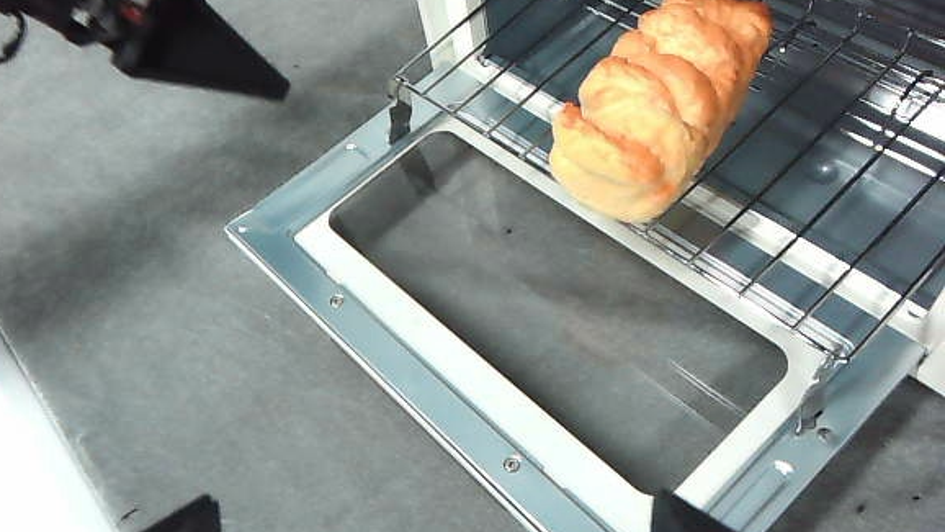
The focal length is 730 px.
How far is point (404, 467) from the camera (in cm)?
34.8
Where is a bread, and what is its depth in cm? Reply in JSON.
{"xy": [659, 100], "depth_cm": 28.0}
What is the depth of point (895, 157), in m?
0.364
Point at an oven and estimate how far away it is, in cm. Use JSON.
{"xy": [597, 362], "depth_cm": 35.9}
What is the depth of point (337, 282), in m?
0.368
